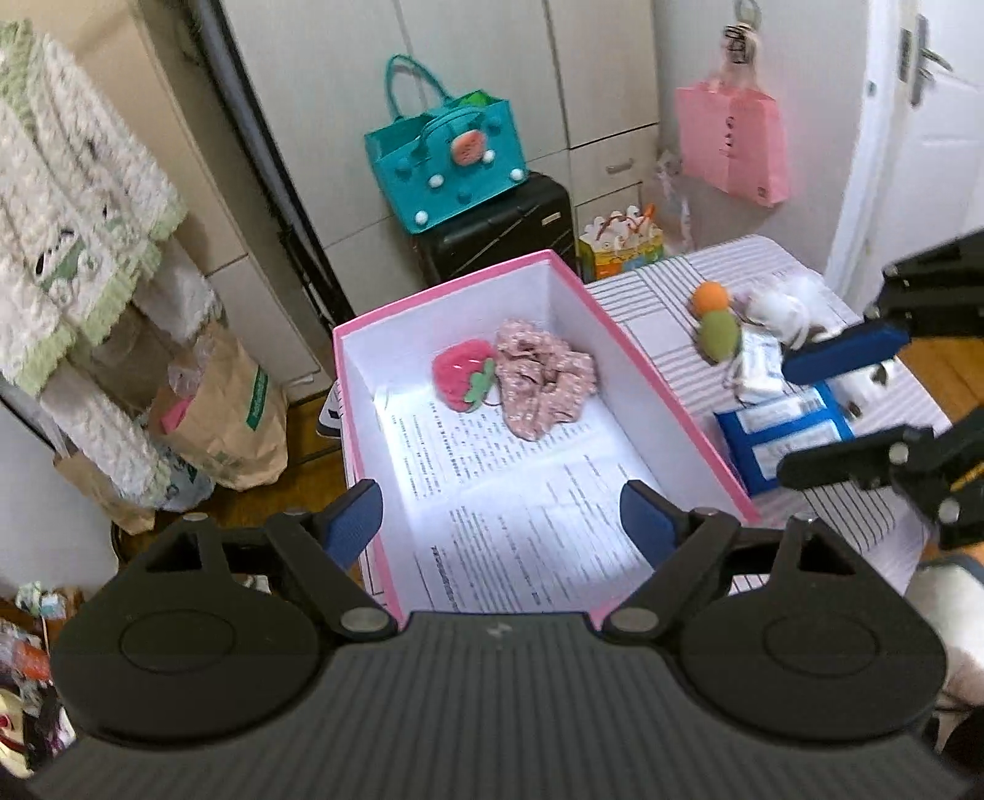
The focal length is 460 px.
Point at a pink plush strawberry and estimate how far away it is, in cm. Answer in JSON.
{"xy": [462, 372], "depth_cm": 40.5}
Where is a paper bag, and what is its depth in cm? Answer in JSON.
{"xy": [227, 419], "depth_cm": 89.9}
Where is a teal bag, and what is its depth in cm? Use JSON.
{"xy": [445, 172], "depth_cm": 84.0}
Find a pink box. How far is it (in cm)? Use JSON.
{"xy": [665, 396], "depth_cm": 28.4}
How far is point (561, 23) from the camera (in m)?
0.860
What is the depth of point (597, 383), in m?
0.402
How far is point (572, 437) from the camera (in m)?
0.394
